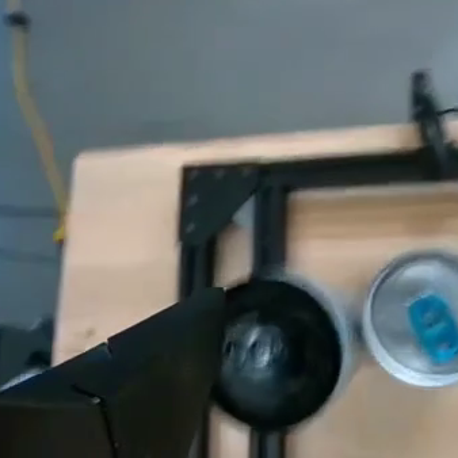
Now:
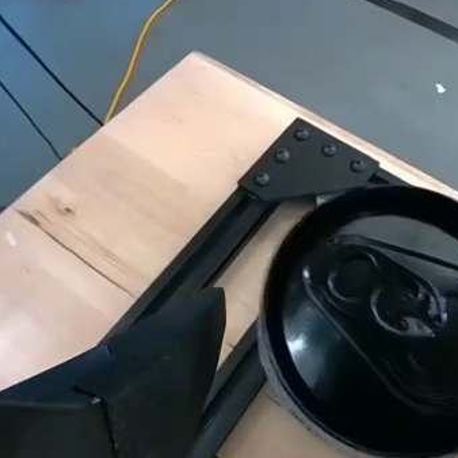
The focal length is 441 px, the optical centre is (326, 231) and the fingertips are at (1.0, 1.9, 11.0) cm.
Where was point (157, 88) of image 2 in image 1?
[78, 204]
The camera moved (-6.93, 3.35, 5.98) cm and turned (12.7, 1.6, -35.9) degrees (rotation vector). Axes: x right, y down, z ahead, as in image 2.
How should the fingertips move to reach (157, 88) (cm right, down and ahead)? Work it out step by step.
Match in image 1: (78, 204)
Lens distortion: small
With the camera's turn undone = (78, 204) rotated by (-12.7, -1.6, 35.9) degrees = (102, 153)
Disparity in y = 153 − 88 = 65 px
Pixels from centre = 153 − 231 = -78 px
Depth = (focal length × move down − pixels from centre × move ahead) / disparity = (441 × 3.35 − (-78) × 5.98) / 65 = (1477.35 − (-466.44)) / 65 = 1943.79 / 65 = 29.9 cm
Right of the camera = (x − centre x) × depth / focal length = (157 − 326) × 29.9 / 441 = -11.5 cm
Down from the camera = (y − centre y) × depth / focal length = (88 − 231) × 29.9 / 441 = -9.7 cm
From the fingertips = (right, down, depth) − fingertips = (-11.5, -9.7, 29.9) − (1.0, 1.9, 11.0) = (-12.5, -11.6, 18.9) cm
Between the fingers? no
